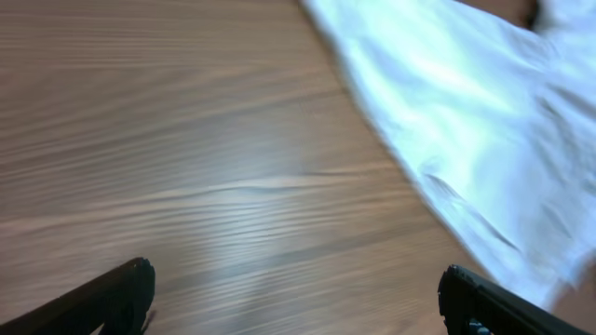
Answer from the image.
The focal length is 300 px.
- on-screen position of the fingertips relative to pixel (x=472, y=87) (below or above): below
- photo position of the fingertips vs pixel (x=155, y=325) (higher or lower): higher
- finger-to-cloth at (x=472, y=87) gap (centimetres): 42.2
